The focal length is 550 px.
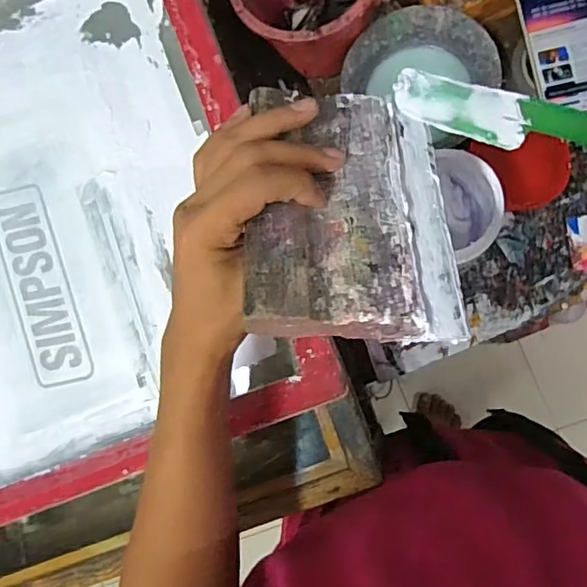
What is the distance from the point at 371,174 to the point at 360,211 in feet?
0.09

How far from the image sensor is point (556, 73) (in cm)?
53.7

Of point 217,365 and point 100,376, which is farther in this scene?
point 100,376

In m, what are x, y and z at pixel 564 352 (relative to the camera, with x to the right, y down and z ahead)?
(0.633, 0.139, 1.260)

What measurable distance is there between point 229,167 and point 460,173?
30.8 cm

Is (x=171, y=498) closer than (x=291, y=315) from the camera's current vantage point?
No

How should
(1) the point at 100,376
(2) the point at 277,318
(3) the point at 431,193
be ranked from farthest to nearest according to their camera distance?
(1) the point at 100,376, (3) the point at 431,193, (2) the point at 277,318

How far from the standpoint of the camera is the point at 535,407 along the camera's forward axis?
1262 mm

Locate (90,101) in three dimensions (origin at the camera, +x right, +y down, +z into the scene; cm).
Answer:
(-18.9, -18.0, 52.3)

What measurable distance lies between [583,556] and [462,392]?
1084 mm

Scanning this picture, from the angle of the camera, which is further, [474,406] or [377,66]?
[474,406]

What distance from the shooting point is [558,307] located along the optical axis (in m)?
0.56

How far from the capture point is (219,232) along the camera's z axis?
0.29 meters

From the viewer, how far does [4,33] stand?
0.55 m

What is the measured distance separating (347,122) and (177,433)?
21.6 centimetres

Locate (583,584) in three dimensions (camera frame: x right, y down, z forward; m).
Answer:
(0.126, 0.126, 0.235)

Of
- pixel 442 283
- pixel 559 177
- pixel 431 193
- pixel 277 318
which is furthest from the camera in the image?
pixel 559 177

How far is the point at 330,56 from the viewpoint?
570mm

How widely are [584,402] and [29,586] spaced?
1175 millimetres

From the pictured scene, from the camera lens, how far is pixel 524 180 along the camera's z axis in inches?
22.73

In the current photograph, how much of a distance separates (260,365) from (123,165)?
0.738 feet

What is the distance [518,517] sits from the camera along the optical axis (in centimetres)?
30.5

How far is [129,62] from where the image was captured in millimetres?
521
